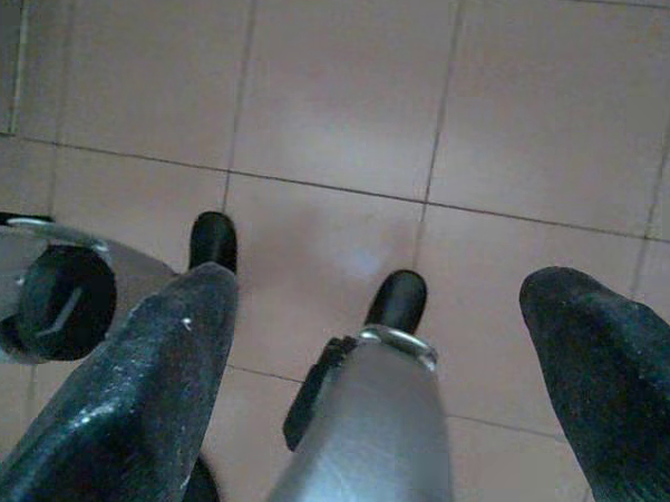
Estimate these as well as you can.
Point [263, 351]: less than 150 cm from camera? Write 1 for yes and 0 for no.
1
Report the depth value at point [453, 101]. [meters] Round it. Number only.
0.62
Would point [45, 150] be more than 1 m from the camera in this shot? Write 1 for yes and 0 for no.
0
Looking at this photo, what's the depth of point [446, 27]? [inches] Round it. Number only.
24
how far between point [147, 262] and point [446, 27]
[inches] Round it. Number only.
19
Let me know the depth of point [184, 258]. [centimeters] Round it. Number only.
69
